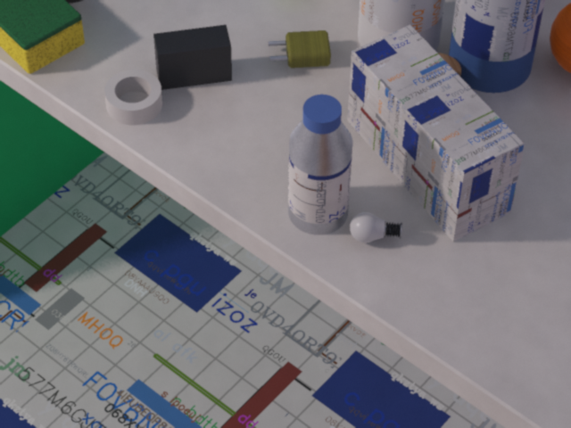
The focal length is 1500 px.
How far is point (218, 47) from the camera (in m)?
1.309
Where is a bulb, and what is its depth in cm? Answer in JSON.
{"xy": [373, 227], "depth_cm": 121.6}
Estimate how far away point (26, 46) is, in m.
1.320
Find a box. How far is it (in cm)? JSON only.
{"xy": [434, 132], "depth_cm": 119.2}
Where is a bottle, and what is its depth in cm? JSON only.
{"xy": [319, 168], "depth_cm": 117.1}
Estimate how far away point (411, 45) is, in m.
1.252
